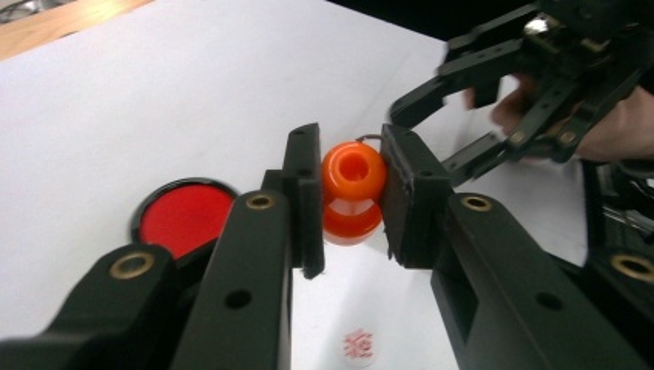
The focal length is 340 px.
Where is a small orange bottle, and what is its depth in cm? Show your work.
Position in the image: (352, 164)
Opposite edges: (353, 142), (353, 244)
Span in the image = 244 − 142 = 102 px
Real span ≈ 3.3 cm
Distance from the camera = focal length × real span / span in the image = 340 × 3.3 / 102 = 11.0 cm
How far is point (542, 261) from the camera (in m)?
0.060
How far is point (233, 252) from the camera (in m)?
0.062
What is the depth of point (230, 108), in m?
0.292
